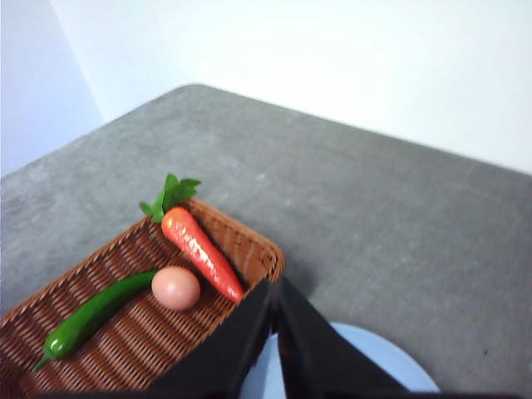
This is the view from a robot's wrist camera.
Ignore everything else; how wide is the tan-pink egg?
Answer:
5.5 centimeters.
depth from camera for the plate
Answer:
31.7 centimeters.
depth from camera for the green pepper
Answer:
37.4 centimeters.
